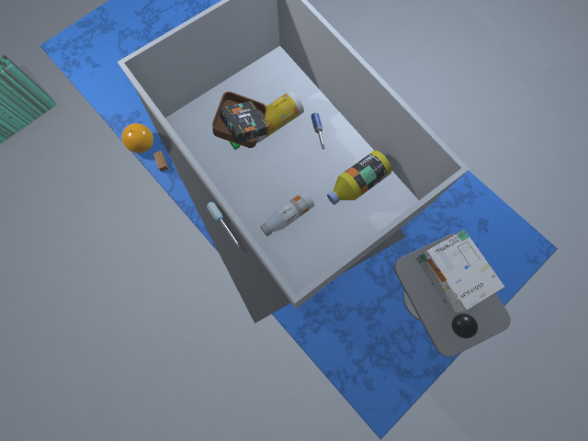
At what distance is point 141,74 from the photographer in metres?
0.799

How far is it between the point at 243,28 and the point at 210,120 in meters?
0.235

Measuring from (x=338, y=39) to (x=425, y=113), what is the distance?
1.183 meters

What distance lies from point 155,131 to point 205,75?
192 millimetres

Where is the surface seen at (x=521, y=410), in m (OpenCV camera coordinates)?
(0.885, 0.738, 1.431)

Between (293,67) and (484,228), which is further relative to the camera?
(293,67)

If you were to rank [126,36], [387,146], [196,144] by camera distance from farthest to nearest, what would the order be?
[126,36] > [196,144] > [387,146]

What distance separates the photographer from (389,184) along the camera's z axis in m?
0.898

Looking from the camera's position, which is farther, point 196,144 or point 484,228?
point 196,144

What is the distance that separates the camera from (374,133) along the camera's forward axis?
870mm

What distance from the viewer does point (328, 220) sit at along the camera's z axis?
0.875 meters

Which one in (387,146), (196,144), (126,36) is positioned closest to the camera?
(387,146)

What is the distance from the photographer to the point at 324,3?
1.982m

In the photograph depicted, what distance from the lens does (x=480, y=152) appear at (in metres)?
1.731

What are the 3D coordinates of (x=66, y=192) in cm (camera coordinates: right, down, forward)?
(-105.3, -13.0, 170.3)

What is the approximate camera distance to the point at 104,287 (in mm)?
1582

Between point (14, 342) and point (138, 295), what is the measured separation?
530 millimetres

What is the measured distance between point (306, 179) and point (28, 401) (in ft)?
4.833

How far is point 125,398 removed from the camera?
1461mm

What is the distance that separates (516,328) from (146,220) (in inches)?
65.03

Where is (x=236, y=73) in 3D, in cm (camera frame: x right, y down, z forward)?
(-15.5, -39.7, 99.1)

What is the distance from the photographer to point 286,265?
847mm
